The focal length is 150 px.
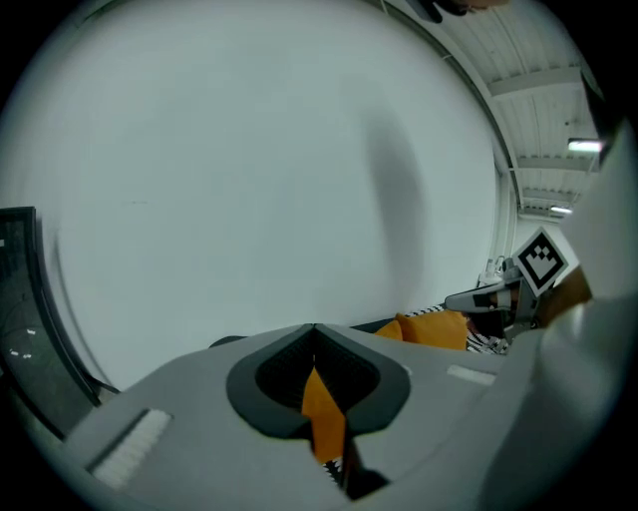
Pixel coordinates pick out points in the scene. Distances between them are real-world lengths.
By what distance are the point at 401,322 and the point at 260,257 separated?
0.489 meters

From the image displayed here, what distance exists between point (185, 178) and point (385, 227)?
61.0 cm

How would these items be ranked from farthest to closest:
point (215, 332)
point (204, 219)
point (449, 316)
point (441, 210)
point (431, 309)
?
point (431, 309)
point (441, 210)
point (449, 316)
point (215, 332)
point (204, 219)

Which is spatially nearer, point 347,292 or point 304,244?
point 304,244

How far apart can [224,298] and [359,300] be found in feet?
1.428

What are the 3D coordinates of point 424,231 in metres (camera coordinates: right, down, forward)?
(0.460, -0.105, 0.575)

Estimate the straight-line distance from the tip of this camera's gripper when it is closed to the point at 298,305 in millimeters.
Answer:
356

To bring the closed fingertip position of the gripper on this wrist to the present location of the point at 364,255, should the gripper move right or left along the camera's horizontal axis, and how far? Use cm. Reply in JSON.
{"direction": "right", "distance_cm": 14.4}

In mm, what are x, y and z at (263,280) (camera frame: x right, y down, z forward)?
(-150, 71, 395)

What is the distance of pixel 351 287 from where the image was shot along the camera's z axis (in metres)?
0.496

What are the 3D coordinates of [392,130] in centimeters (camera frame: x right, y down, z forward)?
(27.5, -46.7, 43.4)

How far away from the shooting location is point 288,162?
1.166ft

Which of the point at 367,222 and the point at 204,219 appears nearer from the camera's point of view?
the point at 204,219

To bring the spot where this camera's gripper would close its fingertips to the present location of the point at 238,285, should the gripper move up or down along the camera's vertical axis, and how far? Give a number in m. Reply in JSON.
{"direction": "down", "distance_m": 0.030}

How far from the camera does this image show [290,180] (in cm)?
36.7

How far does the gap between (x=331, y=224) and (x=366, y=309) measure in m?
0.352

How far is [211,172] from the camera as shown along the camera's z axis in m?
0.299

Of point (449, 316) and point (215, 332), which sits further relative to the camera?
point (449, 316)

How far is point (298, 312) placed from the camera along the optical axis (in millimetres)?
449

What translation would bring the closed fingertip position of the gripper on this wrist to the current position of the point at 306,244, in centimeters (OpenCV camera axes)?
(-4.2, -8.4, 30.5)

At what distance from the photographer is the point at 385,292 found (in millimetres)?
559

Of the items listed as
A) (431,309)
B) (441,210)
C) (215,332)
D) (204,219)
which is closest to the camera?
(204,219)

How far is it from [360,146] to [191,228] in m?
0.538

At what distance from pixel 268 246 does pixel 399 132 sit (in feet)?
2.086

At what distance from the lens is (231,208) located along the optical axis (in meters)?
0.334

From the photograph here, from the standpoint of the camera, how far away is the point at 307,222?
1.325 ft

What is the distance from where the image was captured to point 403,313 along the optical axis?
632 mm
